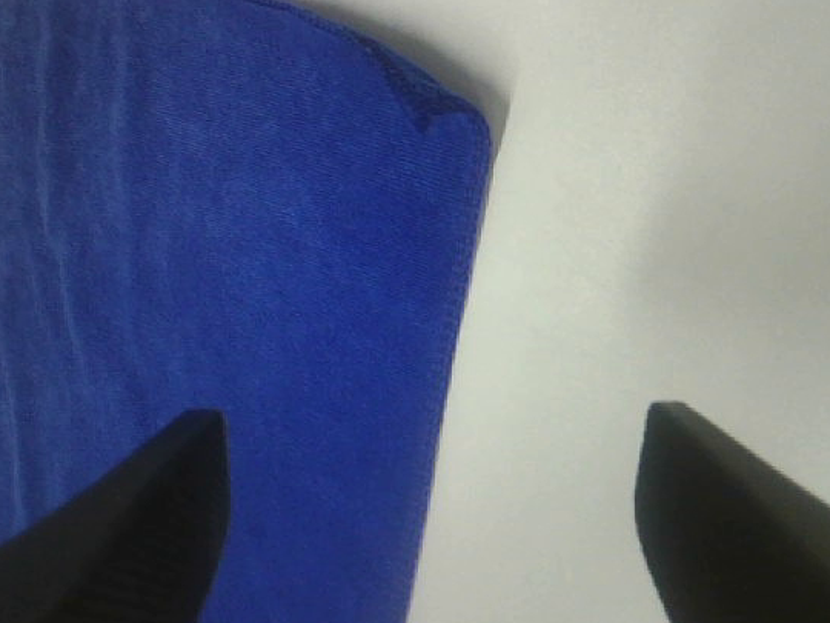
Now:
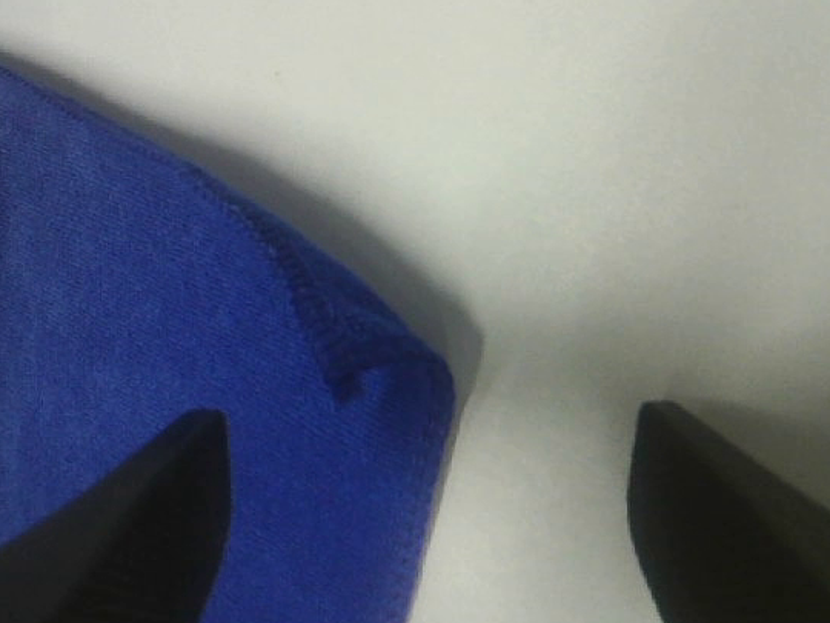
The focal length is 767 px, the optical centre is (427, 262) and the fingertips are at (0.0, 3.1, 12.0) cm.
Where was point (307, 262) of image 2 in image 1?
[392, 57]
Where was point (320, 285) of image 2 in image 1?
[401, 68]
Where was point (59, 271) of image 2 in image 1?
[196, 112]
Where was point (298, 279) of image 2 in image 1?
[387, 65]
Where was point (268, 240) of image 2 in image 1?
[364, 44]
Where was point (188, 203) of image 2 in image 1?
[296, 43]
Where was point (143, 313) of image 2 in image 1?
[265, 131]
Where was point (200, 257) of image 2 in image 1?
[306, 82]
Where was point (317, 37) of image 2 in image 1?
out of view
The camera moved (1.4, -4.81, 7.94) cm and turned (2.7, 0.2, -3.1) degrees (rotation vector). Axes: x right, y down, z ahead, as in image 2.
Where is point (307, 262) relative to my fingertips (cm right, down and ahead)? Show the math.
Match in image 1: (392, 57)
Lens distortion: small
With the camera's turn undone = (392, 57) rotated by (-2.7, -0.2, 3.1) degrees = (400, 94)
Parallax in y = 94 - 262 = -168 px
Pixels from centre = 94 - 262 = -168 px
Depth = (focal length · move down - pixels from centre · move ahead) / parallax = (767 · (-4.81) - (-168) · 7.94) / (-168) = (-3689.27 - (-1333.92)) / (-168) = -2355.35 / (-168) = 14.0 cm
Right of the camera = (x - centre x) · depth / focal length = (307 - 427) · 14.0 / 767 = -2.2 cm
Down from the camera = (y - centre y) · depth / focal length = (262 - 262) · 14.0 / 767 = 0.0 cm
Offset = (right, down, depth) - fingertips = (-2.2, 0.0, 14.0) - (0.0, 3.1, 12.0) = (-2.2, -3.1, 2.0) cm
Between the fingers? no
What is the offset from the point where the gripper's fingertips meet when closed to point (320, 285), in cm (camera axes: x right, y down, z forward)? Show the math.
Match in image 1: (401, 68)
Lens distortion: small
With the camera's turn undone = (401, 68) rotated by (-2.7, -0.2, 3.1) degrees = (408, 105)
Parallax in y = 105 - 285 = -180 px
Pixels from centre = 105 - 262 = -157 px
Depth = (focal length · move down - pixels from centre · move ahead) / parallax = (767 · (-4.81) - (-157) · 7.94) / (-180) = (-3689.27 - (-1246.58)) / (-180) = -2442.69 / (-180) = 13.6 cm
Right of the camera = (x - centre x) · depth / focal length = (320 - 427) · 13.6 / 767 = -1.9 cm
Down from the camera = (y - centre y) · depth / focal length = (285 - 262) · 13.6 / 767 = 0.4 cm
Offset = (right, down, depth) - fingertips = (-1.9, 0.4, 13.6) - (0.0, 3.1, 12.0) = (-1.9, -2.7, 1.6) cm
Between the fingers? no
